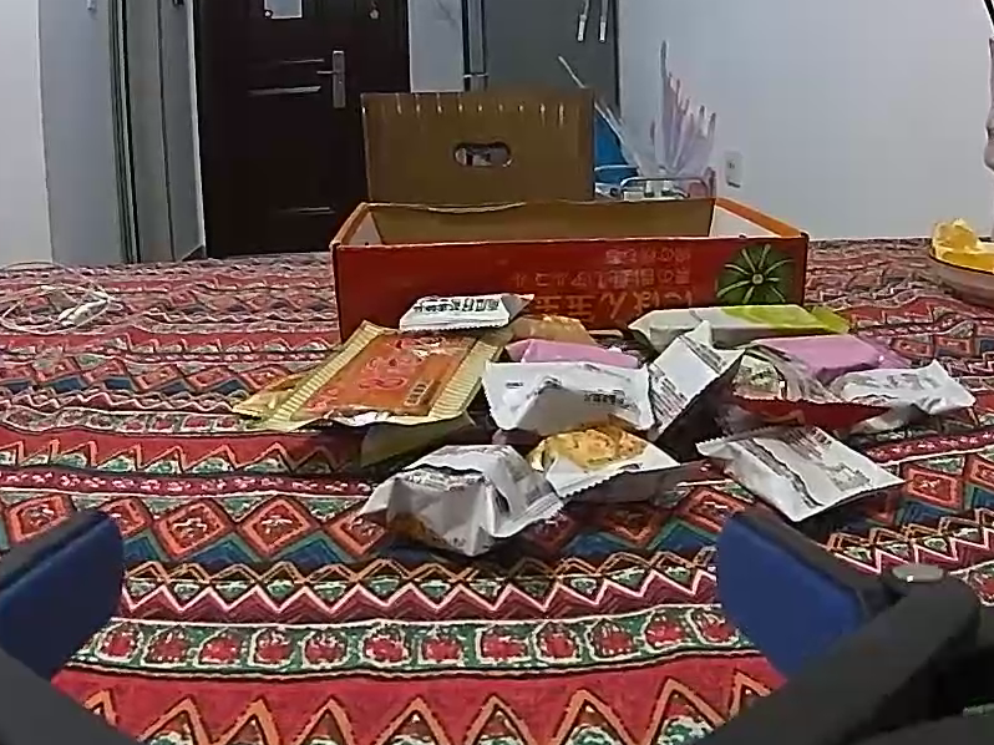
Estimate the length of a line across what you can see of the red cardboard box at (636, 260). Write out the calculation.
Actual span ≈ 32.8 cm
Opposite edges: (334, 271), (808, 255)
Span in the image = √((808 - 334)² + (271 - 255)²) = 474 px
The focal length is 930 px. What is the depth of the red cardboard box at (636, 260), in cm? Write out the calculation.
Distance = focal length · actual span / span in the image = 930 · 32.8 / 474 = 64.4 cm
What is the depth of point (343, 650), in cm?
28.2
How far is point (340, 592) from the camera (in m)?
0.32
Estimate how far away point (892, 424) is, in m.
0.44
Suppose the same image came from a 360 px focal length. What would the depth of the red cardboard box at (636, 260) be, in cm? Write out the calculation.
Distance = focal length · actual span / span in the image = 360 · 32.8 / 474 = 24.9 cm
